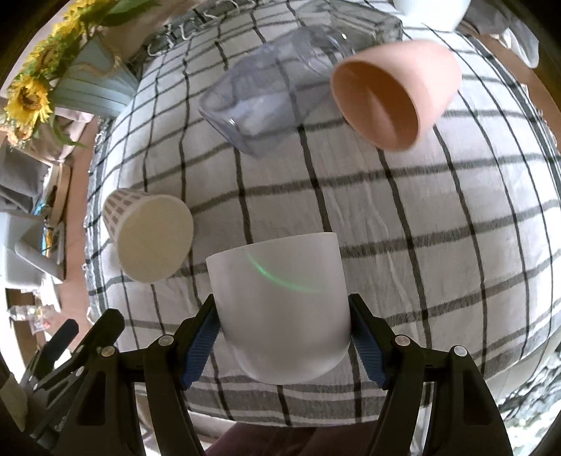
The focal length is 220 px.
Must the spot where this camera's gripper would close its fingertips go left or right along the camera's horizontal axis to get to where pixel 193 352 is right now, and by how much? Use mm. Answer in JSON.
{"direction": "left", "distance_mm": 36}

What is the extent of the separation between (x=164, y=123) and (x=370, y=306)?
29.2 cm

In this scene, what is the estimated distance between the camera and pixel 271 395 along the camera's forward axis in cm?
14.8

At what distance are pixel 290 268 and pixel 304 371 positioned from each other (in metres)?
0.045

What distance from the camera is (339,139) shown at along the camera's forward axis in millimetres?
152

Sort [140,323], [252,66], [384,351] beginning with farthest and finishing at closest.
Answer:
[140,323] → [252,66] → [384,351]

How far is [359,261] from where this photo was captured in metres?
0.141

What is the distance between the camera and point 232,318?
0.084m

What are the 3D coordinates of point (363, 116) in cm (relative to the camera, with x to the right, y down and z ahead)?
(6.1, -9.4, 13.6)

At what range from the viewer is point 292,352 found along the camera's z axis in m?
0.077

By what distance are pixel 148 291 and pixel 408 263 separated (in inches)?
9.39

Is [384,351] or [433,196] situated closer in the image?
[384,351]

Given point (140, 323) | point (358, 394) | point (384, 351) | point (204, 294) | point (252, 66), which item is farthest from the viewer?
point (140, 323)

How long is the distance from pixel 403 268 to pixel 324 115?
13.5cm

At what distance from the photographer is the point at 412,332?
0.125 m

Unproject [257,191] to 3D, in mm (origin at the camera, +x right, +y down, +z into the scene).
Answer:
(-21, -39, 166)

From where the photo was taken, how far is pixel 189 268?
0.177 meters

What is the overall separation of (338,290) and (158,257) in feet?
0.452

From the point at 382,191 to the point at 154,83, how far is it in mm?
377

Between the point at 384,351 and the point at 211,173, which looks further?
the point at 211,173

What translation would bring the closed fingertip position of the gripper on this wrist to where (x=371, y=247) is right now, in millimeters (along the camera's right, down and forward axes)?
(59, -32, 11)

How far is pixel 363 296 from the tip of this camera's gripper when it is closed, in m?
0.054

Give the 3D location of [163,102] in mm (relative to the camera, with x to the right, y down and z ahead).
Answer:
(-168, -193, 220)

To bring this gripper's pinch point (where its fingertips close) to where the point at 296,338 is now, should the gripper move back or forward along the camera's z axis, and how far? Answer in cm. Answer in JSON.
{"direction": "back", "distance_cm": 5.2}

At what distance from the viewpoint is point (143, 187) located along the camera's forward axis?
0.674 ft

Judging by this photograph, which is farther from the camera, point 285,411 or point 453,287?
point 285,411

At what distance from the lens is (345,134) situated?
151 mm
